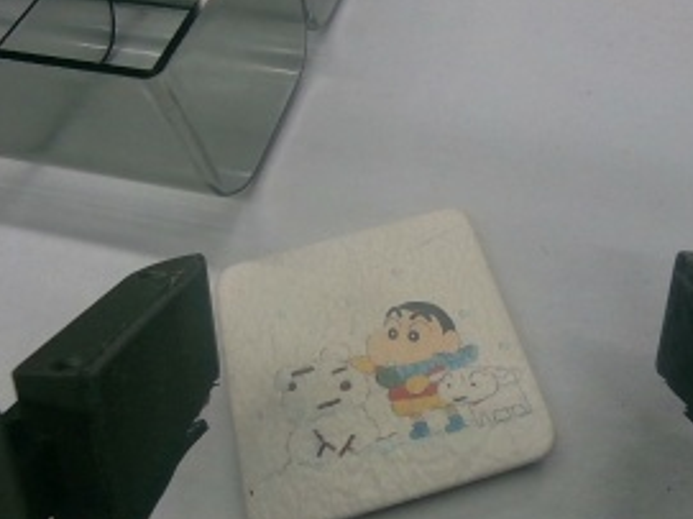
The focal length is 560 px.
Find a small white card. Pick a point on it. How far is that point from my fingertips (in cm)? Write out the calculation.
Where the fingertips would meet: at (441, 321), depth ~ 11.2 cm
Small white card: at (384, 397), depth ~ 10.7 cm
Forward = object depth - fingertip depth = 10.7 - 11.2 = -0.5 cm
Right of the fingertips ~ -1.1 cm
Down from the fingertips ~ 1.4 cm
Distance = sqrt(forward**2 + right**2 + down**2) = sqrt((-0.5)**2 + (-1.1)**2 + 1.4**2) = 1.8 cm
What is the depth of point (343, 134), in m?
0.146
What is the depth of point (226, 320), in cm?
11.9
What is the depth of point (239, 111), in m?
0.124
